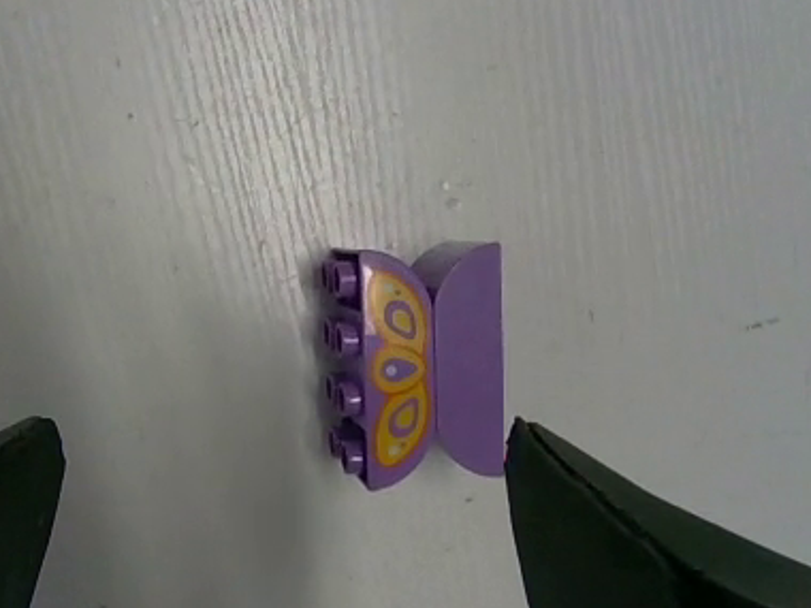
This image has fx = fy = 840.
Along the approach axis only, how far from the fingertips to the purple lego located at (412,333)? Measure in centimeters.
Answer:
5.8
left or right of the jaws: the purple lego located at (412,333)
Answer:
right
